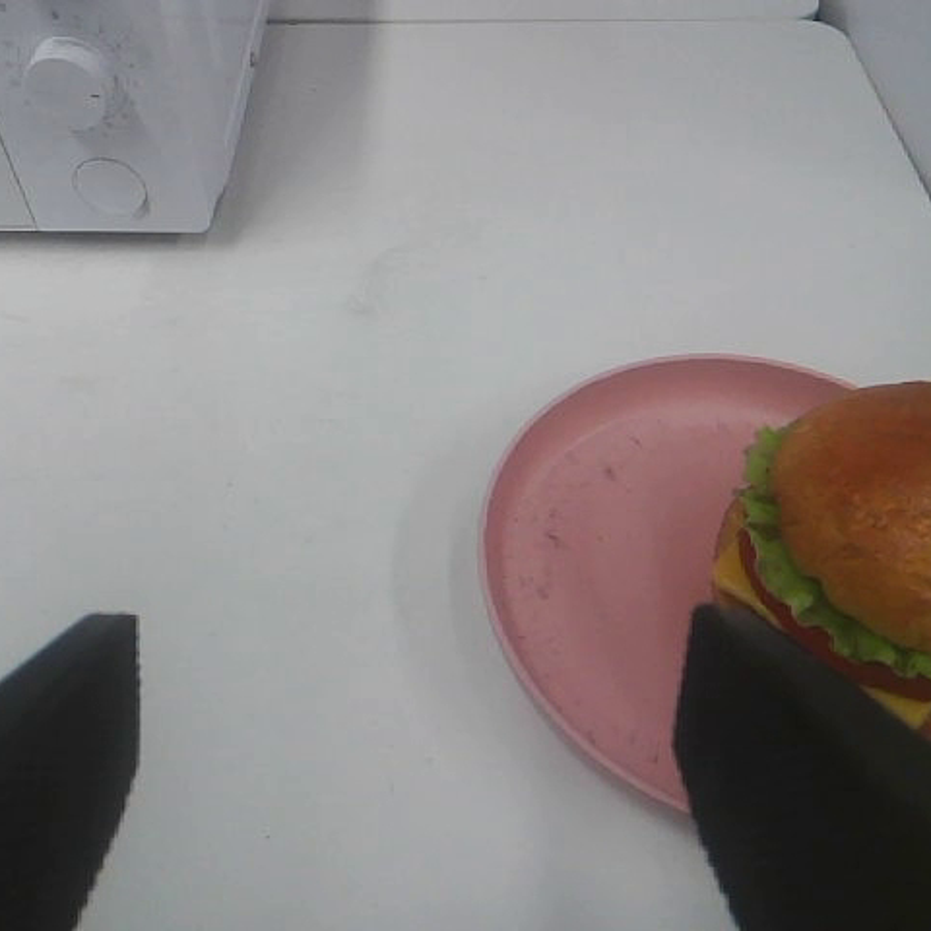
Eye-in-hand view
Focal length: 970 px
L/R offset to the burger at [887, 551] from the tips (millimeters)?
132 to the right
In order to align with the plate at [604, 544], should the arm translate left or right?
right
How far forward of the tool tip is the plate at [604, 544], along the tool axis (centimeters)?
25.0
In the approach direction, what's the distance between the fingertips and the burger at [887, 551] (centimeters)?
13.1
